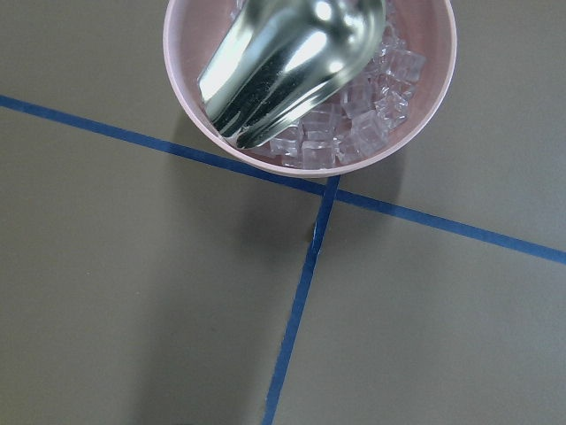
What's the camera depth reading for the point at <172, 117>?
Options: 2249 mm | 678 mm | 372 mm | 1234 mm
372 mm
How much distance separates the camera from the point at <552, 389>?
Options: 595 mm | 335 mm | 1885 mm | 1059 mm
335 mm
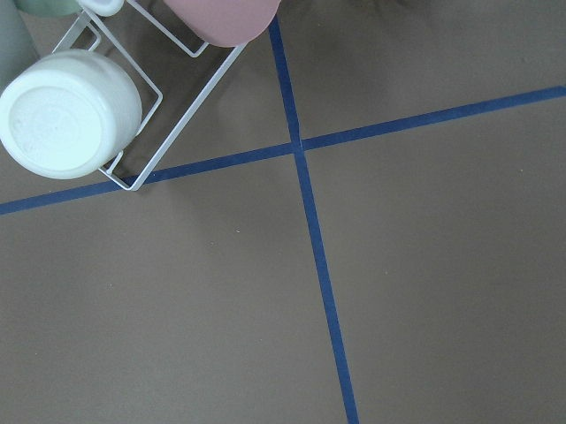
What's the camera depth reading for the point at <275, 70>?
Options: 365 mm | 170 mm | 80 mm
365 mm
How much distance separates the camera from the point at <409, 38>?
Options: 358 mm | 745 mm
358 mm
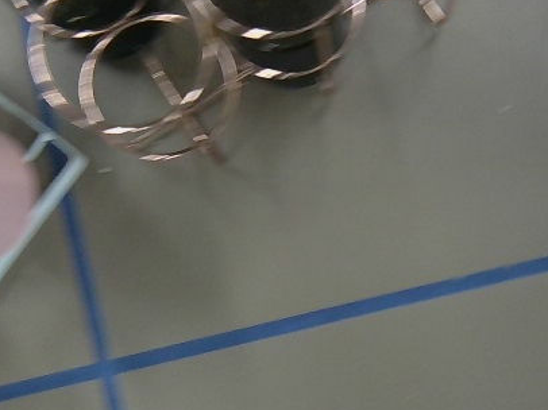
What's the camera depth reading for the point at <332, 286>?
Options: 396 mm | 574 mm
396 mm
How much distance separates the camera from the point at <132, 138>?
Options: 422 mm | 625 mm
422 mm
